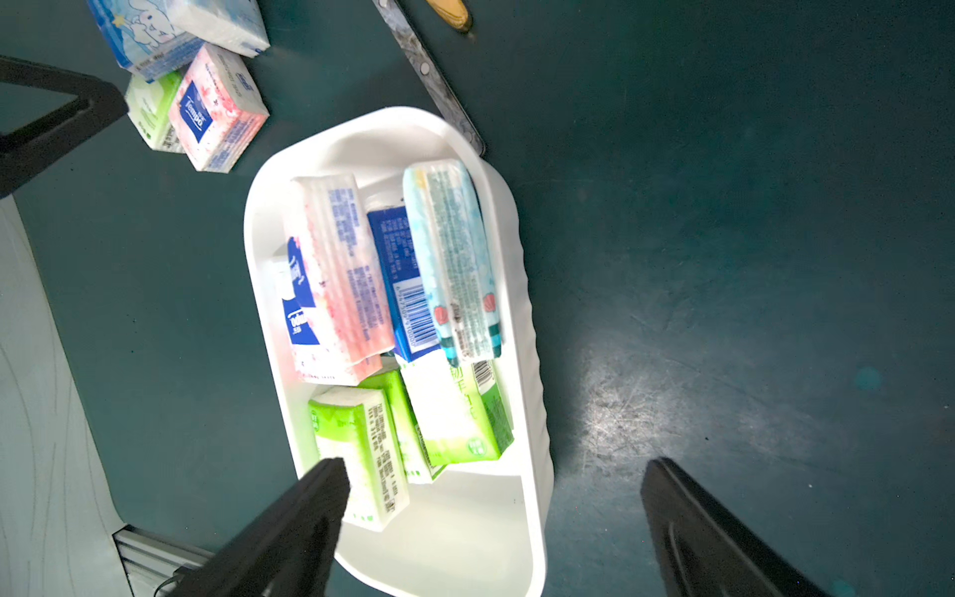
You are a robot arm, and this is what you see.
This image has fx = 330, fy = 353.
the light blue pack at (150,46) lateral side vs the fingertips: left
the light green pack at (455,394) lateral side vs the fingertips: left
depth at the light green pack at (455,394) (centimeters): 19.7
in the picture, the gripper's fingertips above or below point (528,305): below
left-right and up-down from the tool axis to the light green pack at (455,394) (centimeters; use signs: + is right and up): -2.3, -5.0
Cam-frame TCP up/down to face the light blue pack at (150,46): up
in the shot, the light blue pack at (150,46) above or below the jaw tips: above
